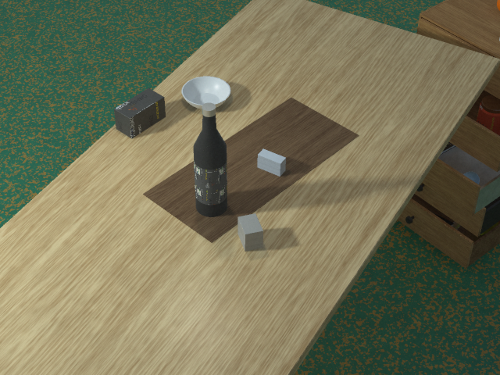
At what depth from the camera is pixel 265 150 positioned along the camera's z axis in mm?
2360

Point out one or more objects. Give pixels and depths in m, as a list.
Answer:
- box (140, 112): 2.434 m
- bowl (205, 91): 2.601 m

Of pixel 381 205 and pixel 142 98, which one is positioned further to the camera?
pixel 142 98

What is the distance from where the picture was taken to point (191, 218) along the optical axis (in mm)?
2238

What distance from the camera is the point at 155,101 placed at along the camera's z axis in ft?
8.093

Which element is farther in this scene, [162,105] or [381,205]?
[162,105]

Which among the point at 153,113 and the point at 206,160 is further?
the point at 153,113

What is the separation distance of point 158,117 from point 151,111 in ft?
0.125

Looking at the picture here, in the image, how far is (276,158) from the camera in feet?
7.663

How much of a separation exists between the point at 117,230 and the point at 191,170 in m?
0.269

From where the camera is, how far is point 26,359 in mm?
1930

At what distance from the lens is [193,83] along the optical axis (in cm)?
259.2

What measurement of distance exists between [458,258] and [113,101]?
1.540m

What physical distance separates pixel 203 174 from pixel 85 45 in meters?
2.145

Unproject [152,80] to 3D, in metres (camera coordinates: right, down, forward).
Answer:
(-0.407, -0.450, 3.937)

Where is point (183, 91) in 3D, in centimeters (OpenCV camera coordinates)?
(-18.1, -25.9, 255.1)

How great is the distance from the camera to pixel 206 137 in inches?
82.73

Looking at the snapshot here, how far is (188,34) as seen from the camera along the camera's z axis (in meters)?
4.192
